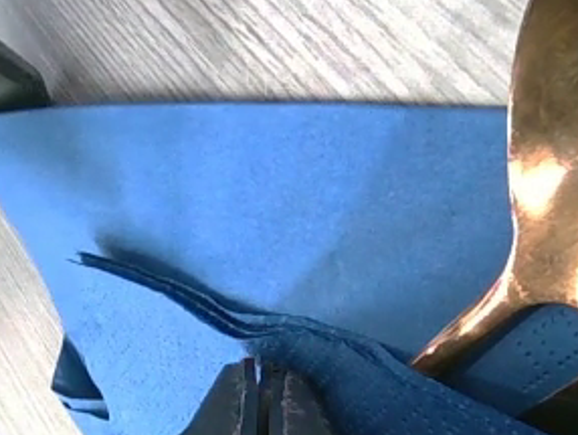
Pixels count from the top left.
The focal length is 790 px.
1. Between the point at (273, 221) and the point at (136, 75), what's the distance in cm?
~5.0 cm
2. Between the point at (102, 77) and the point at (330, 328), what's the distance in cm?
~8.2 cm
3. Between the point at (27, 1) and the point at (326, 429), what's the distance in cm?
~13.9 cm
4. The point at (164, 185): how much farther than the point at (326, 429) in cm?
Roughly 5.4 cm farther from the camera.
5. The point at (27, 1) closer than the point at (136, 75)?
no
6. How far does the camera sit from the point at (273, 221) in cm?
Looks like 13.7 cm.
